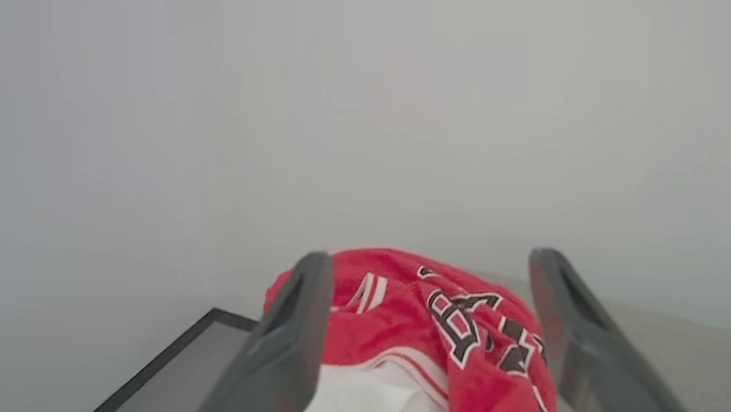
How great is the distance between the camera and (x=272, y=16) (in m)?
0.603

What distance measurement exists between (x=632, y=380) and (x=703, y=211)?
19.77 inches

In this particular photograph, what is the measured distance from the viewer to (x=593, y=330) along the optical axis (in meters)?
0.076

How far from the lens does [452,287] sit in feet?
1.178

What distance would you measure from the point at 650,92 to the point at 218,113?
54.0cm

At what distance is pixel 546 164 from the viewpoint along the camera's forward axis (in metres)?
0.518

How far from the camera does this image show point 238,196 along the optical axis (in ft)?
2.456

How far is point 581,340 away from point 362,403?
0.699 feet

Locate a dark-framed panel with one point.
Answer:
(163, 387)

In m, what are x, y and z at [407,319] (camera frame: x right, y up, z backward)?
(0.028, -0.078, -0.340)

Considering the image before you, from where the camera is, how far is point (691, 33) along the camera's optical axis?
0.408 meters

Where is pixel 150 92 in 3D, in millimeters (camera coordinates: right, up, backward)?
(-287, 153, -696)

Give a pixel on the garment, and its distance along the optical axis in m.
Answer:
[435, 407], 0.269 m

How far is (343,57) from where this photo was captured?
0.580 meters

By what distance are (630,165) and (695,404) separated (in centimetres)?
24.3

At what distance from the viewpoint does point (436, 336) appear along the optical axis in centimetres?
30.9

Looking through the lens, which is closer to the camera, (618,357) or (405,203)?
(618,357)

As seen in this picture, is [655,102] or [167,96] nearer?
[655,102]

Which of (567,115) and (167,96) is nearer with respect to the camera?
(567,115)
